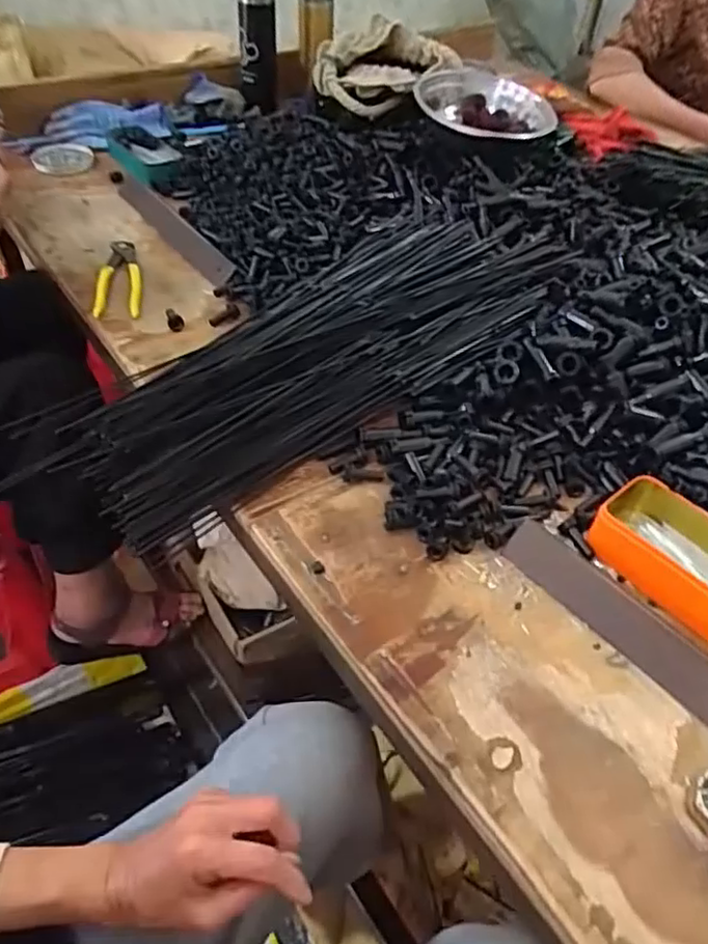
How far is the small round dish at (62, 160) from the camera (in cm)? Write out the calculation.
Opposite edges: (30, 161), (95, 156)
Physical size across the line of sight ~ 10.3 cm
Apparent size = sqrt((95 - 30)**2 + (161 - 156)**2) = 65 px
Focal length ~ 680 px
Distance = focal length * physical size / apparent size = 680 * 10.3 / 65 = 107.8 cm
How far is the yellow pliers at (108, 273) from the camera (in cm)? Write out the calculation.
Opposite edges: (111, 243), (104, 315)
Physical size across the line of sight ~ 9.0 cm
Apparent size = sqrt((111 - 104)**2 + (315 - 243)**2) = 72 px
Distance = focal length * physical size / apparent size = 680 * 9.0 / 72 = 85.0 cm
